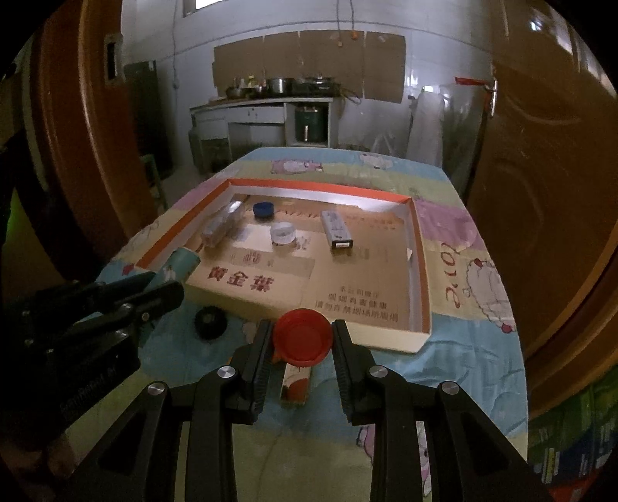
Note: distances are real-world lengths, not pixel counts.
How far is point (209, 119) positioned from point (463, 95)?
1.958m

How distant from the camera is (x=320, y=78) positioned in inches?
50.80

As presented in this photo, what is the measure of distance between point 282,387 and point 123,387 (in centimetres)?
15.1

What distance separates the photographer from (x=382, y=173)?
46.8cm

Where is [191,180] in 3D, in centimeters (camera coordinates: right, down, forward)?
(-116.0, -85.5, 213.2)

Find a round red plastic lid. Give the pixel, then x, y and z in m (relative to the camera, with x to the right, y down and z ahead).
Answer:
(303, 336), at (0.000, 0.035, 0.114)

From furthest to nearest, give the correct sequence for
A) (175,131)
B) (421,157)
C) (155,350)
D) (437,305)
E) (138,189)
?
1. (175,131)
2. (421,157)
3. (138,189)
4. (437,305)
5. (155,350)

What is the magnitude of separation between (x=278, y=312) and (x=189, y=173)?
2.646 metres

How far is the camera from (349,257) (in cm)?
26.2

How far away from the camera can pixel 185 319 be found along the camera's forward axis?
0.208 metres

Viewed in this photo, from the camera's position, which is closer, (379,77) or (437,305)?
(437,305)

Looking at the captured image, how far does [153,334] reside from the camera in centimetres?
19.3

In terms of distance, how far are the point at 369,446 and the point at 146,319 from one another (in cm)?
16.2

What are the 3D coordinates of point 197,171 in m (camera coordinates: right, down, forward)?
(-1.148, -0.997, 2.246)

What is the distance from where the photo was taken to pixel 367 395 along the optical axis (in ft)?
0.240

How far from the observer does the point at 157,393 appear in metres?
0.061

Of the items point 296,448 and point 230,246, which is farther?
point 230,246

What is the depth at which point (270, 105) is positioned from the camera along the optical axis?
143.4cm
